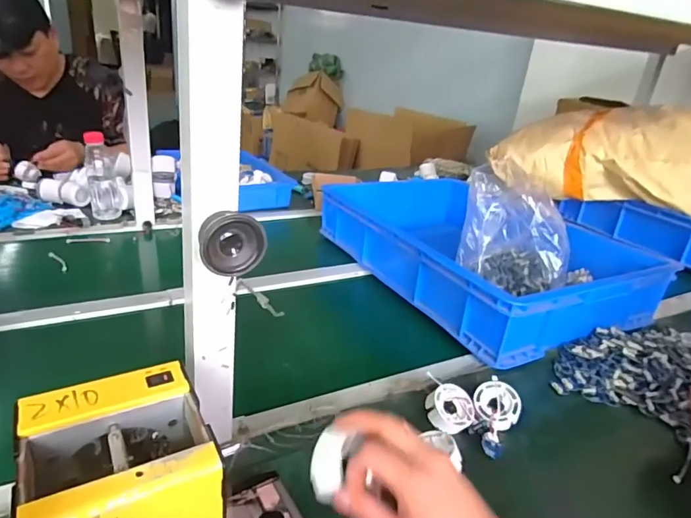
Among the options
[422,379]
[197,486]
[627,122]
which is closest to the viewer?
[197,486]

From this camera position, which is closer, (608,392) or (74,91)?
(608,392)

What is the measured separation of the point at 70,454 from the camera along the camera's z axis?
34.0cm

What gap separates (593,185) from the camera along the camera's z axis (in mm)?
1201

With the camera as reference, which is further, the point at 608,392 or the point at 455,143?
the point at 455,143

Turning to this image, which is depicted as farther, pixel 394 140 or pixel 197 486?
pixel 394 140

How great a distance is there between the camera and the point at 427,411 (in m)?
0.57

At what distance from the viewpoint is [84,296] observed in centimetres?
101.7

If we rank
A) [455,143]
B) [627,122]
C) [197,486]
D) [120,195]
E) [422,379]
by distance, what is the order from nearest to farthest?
[197,486] < [422,379] < [120,195] < [627,122] < [455,143]

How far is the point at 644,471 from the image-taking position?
21.79 inches

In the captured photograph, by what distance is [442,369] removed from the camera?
2.279 feet

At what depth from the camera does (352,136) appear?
2675mm

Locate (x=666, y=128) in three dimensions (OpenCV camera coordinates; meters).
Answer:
(0.795, -0.323, 1.178)

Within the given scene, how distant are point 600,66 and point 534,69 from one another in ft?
1.70

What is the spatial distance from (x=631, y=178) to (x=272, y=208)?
0.90 m

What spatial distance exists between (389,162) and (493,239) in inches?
70.04

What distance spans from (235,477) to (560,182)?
1.11 metres

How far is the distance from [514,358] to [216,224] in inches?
20.16

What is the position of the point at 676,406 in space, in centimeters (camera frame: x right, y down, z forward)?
(45.0, 20.1, 64.7)

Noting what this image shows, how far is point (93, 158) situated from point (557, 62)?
1.86 m

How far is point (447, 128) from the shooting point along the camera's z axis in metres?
2.36

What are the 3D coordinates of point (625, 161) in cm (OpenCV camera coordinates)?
(69.3, -24.1, 117.4)

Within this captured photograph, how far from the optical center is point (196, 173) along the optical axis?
1.185ft
